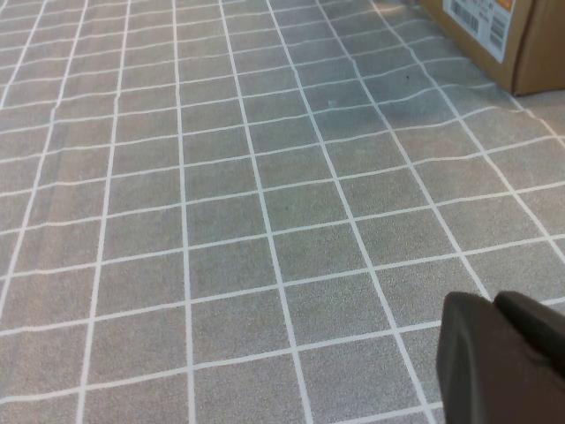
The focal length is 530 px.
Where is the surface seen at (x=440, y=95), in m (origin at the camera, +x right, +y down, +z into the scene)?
(0.118, -0.094, 0.398)

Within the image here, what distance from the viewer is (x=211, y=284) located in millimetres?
285

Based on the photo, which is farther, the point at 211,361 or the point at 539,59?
the point at 539,59

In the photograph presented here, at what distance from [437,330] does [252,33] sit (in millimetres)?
359

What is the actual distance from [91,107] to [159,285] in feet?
0.695

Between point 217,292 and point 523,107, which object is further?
point 523,107

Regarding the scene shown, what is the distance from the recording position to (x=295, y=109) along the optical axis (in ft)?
1.324

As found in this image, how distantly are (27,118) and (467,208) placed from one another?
0.339 meters

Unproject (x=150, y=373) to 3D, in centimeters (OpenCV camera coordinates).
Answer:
(-6.0, 6.9, 24.9)

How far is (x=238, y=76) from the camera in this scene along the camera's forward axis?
44.9 cm

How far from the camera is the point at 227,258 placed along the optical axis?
0.298 meters

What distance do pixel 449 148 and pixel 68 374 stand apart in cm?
26.0

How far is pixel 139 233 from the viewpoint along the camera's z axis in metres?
0.320

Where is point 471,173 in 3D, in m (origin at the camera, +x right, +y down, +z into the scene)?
(0.118, -0.031, 0.331)

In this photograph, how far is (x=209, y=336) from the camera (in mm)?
261

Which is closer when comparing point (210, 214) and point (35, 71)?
point (210, 214)

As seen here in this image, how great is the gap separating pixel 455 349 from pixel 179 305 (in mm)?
196

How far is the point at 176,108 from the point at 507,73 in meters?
0.246

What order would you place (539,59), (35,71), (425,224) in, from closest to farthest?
1. (425,224)
2. (539,59)
3. (35,71)

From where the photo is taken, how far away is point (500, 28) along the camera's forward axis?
38.5 cm

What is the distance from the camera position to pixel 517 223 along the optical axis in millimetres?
297

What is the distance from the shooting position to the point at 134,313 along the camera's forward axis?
276 millimetres

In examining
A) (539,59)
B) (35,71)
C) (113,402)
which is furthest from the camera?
(35,71)
